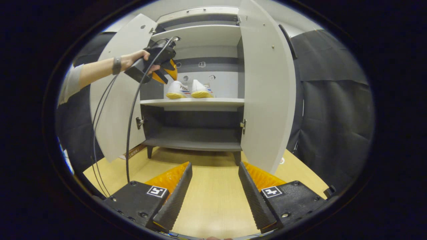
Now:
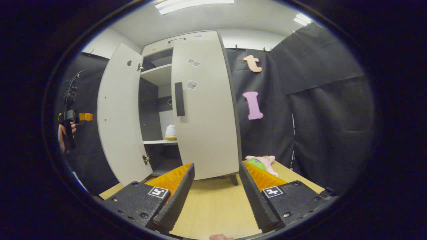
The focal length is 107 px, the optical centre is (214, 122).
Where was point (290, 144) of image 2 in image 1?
[296, 132]
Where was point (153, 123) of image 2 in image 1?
[155, 83]
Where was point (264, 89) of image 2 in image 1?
hidden
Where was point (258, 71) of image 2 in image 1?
hidden
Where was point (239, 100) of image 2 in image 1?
hidden
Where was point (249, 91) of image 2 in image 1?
hidden
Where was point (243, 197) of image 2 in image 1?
hidden
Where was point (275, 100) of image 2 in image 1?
hidden
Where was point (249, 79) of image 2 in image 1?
hidden
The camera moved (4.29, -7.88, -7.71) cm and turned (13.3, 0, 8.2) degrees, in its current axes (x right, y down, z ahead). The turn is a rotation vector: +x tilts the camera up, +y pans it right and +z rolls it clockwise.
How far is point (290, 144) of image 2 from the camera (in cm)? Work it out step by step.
In image 1: (296, 132)
Lens distortion: too large to triangulate
Depth ≈ 94.6 cm
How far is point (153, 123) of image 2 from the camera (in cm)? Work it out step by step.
In image 1: (155, 83)
Lens distortion: too large to triangulate
Depth ≈ 65.8 cm
